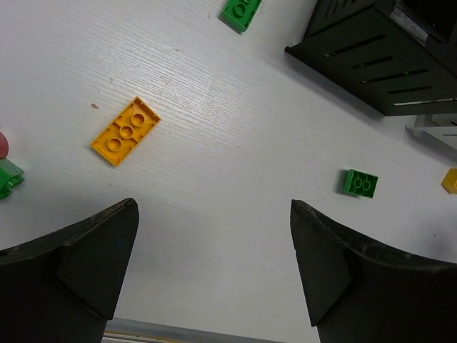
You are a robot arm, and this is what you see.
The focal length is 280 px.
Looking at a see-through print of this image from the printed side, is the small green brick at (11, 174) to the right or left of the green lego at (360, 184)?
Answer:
Left
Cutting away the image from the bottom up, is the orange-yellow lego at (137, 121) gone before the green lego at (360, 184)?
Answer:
No
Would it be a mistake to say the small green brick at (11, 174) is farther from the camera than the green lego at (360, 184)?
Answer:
Yes
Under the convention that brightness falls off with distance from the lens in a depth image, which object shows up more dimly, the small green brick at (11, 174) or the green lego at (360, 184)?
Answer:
The green lego
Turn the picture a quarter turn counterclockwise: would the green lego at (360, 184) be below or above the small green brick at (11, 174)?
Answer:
Above
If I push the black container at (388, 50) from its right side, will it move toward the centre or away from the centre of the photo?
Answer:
Toward the centre
